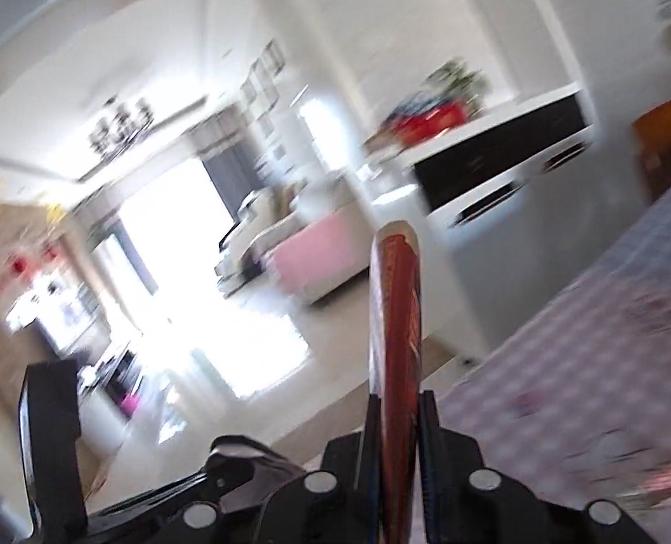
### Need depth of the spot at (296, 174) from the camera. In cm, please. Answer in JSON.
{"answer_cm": 470.3}

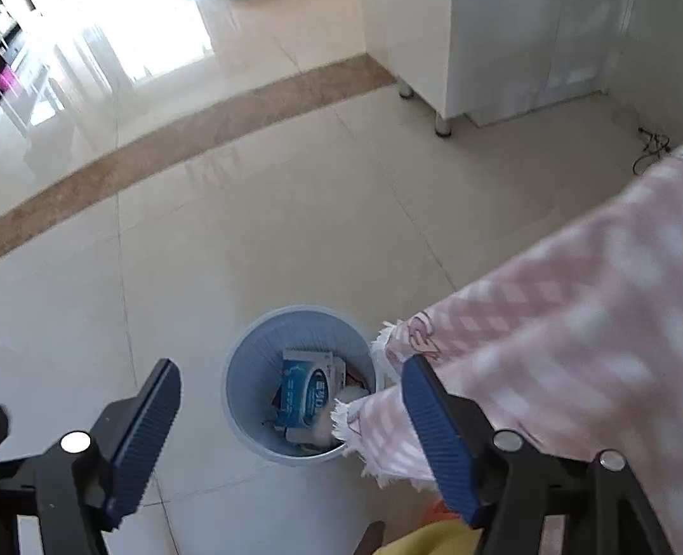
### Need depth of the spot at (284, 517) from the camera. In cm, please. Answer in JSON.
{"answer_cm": 67.5}

